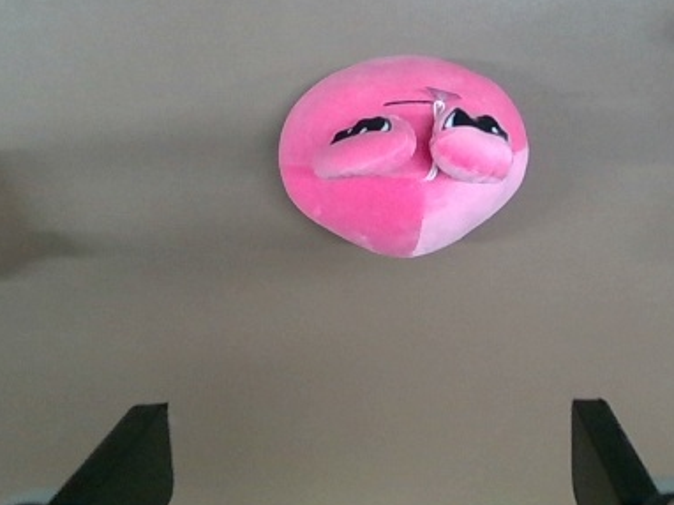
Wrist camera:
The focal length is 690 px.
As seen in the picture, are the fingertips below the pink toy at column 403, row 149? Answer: Yep.
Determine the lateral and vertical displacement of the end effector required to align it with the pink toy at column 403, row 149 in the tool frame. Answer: Right 5mm, up 40mm.
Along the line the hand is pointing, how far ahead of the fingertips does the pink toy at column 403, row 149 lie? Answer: About 257mm.
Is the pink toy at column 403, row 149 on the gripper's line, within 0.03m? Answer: Nope.
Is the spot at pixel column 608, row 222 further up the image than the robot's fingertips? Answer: Yep.
